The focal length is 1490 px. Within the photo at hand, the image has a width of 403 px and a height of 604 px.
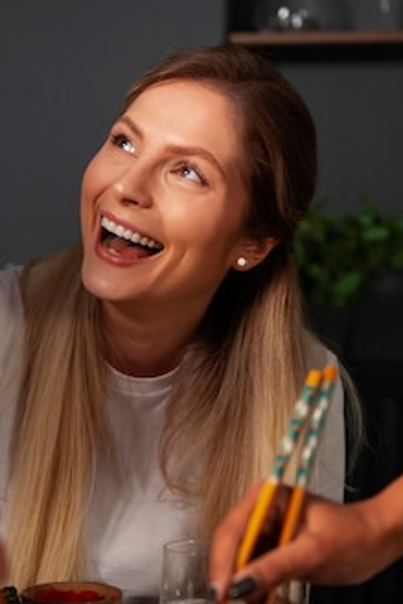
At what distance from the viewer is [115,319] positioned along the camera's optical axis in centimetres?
212

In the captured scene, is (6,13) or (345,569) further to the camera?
(6,13)

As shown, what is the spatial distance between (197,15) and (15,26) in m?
0.44

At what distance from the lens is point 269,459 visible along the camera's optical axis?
202 cm

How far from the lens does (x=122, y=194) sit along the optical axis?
6.60 feet

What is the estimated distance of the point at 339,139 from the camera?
3760mm

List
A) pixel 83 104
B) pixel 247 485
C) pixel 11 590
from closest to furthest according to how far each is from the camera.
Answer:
pixel 11 590
pixel 247 485
pixel 83 104

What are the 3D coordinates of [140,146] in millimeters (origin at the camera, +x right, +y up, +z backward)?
(-84, 215, -2055)

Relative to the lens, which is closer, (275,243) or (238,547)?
(238,547)

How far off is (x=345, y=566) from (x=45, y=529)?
68cm

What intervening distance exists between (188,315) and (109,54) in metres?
1.52

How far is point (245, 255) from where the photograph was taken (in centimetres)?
222

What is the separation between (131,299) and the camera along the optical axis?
6.63ft

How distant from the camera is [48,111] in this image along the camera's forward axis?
3553 millimetres

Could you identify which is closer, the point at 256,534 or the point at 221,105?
the point at 256,534

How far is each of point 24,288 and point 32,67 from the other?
150cm

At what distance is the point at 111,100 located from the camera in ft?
11.6

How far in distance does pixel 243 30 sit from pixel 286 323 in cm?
174

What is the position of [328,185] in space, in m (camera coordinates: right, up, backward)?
(0.32, 0.29, -3.77)

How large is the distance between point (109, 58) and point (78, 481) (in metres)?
1.75

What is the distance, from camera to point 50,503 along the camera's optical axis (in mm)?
1978

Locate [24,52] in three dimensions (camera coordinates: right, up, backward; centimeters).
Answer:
(-42, 60, -356)

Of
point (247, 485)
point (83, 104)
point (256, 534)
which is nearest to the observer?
point (256, 534)
